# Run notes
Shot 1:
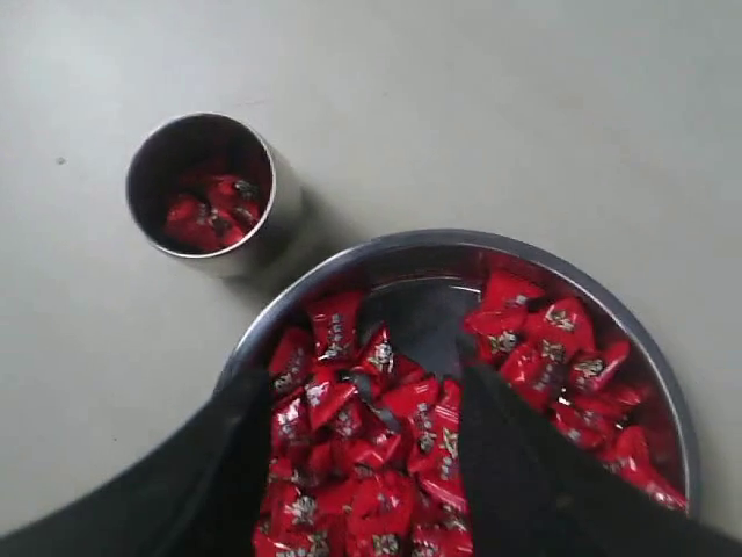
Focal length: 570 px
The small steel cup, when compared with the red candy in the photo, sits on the left.
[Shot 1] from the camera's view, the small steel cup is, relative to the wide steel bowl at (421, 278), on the left.
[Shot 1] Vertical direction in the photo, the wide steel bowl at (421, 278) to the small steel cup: up.
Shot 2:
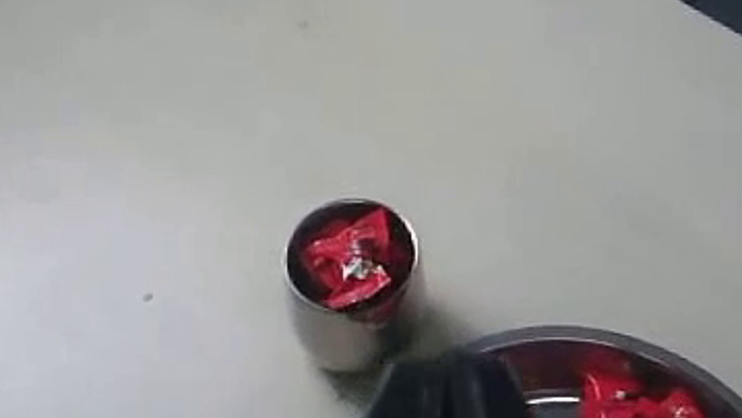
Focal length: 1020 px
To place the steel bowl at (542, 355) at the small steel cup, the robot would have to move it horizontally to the left in the image.
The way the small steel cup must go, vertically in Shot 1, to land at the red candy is down.
